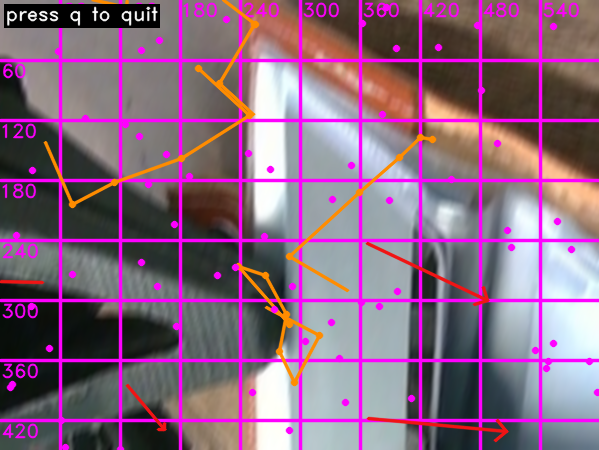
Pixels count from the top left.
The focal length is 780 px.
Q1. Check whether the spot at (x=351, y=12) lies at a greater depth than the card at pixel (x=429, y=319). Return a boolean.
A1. true

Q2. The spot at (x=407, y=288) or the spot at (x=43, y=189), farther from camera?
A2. spot at (x=43, y=189)

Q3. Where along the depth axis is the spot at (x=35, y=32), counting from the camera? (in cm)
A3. 30.7

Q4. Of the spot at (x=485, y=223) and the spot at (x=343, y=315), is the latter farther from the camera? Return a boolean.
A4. true

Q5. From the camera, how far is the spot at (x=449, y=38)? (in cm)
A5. 9.9

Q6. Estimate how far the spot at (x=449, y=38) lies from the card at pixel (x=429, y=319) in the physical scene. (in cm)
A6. 3.7

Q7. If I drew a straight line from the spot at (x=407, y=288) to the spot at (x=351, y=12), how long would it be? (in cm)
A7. 4.7

